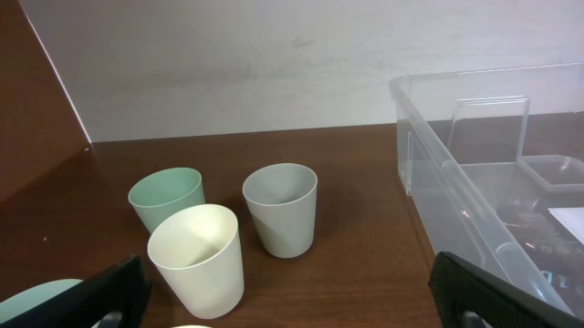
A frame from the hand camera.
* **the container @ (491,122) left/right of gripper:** right
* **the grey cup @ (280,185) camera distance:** 34 cm
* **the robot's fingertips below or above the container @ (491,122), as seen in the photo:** below
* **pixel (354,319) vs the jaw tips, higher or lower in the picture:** lower
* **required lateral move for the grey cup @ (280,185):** left
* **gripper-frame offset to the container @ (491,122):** 28 cm to the right, then 5 cm down, then 32 cm forward
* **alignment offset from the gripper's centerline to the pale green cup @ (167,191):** 15 cm to the left, then 12 cm down
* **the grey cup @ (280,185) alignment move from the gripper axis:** 1 cm to the left, then 10 cm down
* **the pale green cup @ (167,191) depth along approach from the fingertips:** 24 cm
